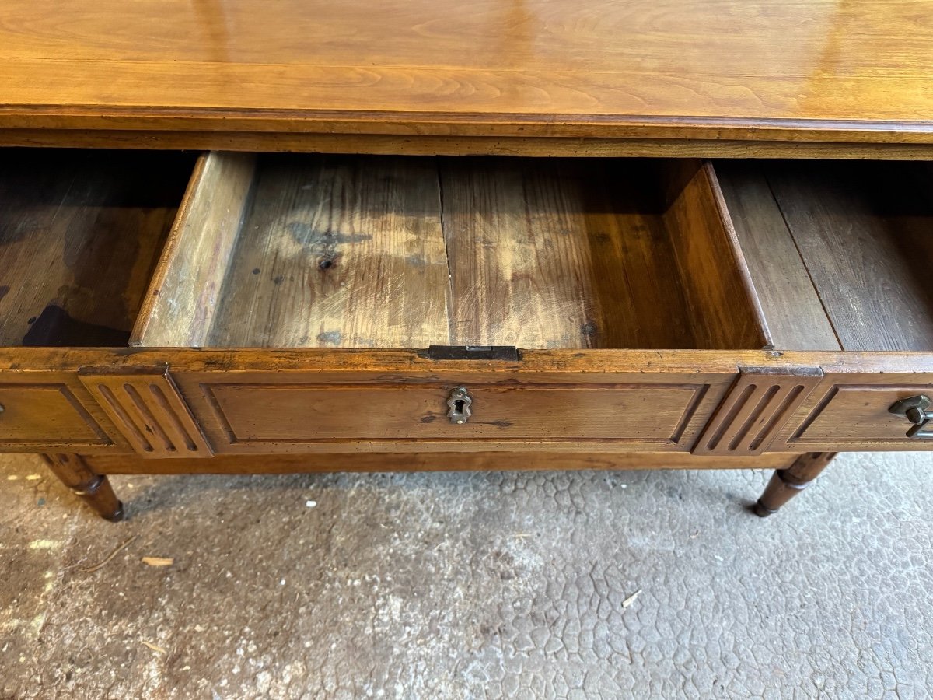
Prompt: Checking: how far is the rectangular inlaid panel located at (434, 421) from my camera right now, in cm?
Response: Depth: 75.6 centimeters.

